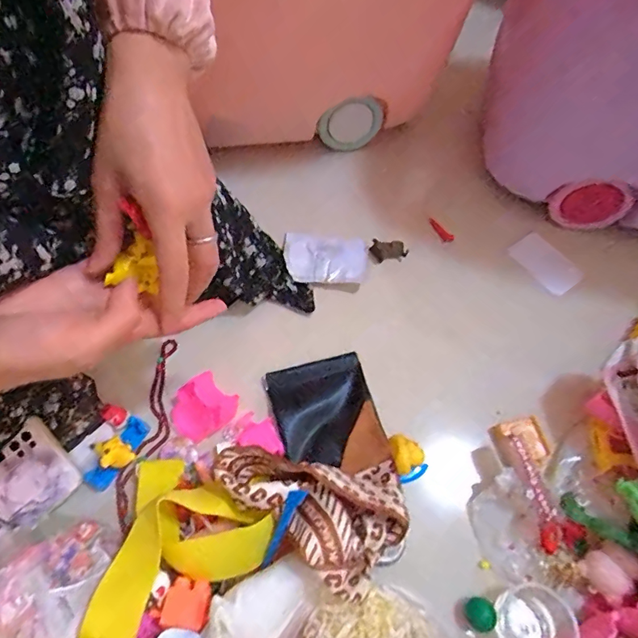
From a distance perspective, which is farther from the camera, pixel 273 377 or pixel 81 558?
pixel 273 377

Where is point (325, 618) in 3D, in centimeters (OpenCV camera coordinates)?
(0.3, 20.9, 33.4)

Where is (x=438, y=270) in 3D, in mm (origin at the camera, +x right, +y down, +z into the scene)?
(211, -90, 817)

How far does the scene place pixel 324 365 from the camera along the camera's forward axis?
0.460 metres

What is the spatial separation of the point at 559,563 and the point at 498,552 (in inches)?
1.83

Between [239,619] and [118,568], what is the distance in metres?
0.103

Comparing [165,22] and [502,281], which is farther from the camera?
[502,281]

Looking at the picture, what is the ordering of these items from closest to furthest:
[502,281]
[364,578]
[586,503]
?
[364,578], [586,503], [502,281]

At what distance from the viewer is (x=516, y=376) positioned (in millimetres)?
847

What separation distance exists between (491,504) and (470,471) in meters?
0.587

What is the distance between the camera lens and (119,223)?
0.876 feet

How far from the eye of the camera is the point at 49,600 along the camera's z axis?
0.335 m

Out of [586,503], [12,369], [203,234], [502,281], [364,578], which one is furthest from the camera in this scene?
[502,281]

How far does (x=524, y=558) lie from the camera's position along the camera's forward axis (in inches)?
16.53

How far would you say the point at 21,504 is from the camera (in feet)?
1.200

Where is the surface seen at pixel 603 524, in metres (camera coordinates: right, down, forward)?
(0.232, 0.166, 0.401)

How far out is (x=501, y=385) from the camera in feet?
2.872

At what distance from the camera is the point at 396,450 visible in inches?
16.60

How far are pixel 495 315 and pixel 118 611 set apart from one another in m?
0.669

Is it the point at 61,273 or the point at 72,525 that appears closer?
the point at 61,273

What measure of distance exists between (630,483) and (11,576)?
490mm

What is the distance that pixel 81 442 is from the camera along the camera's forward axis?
0.396 meters

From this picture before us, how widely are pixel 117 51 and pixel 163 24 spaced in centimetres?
3.0
